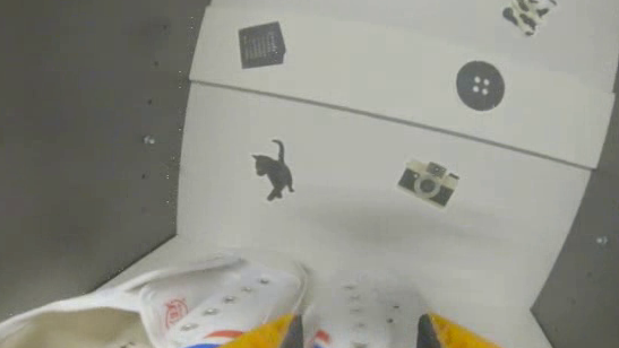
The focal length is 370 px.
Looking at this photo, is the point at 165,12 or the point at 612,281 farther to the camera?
the point at 165,12

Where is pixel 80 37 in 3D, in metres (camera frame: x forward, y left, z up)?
(0.165, 0.131, 0.087)

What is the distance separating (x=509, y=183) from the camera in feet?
0.81

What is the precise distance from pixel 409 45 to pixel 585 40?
0.478 ft

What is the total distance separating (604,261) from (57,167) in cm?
35.0

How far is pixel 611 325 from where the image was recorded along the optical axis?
0.499 ft

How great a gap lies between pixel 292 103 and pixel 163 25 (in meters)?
0.12

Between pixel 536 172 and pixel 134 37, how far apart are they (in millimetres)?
305

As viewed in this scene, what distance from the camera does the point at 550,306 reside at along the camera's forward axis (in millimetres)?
238

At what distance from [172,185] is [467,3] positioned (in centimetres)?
29.1

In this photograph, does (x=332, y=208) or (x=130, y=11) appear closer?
(x=130, y=11)

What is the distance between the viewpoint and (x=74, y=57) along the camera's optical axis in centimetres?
16.6

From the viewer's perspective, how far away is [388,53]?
9.89 inches

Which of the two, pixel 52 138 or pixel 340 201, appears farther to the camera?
pixel 340 201

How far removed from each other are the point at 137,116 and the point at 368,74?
16.8 cm

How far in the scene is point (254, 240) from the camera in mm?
307

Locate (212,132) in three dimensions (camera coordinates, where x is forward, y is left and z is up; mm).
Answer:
(295, 80, 39)

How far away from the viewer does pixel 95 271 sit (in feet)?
0.73

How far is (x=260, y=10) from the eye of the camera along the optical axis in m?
0.27

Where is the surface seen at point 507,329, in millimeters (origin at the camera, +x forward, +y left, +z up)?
(244, -156, -145)

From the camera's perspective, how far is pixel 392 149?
0.866 ft
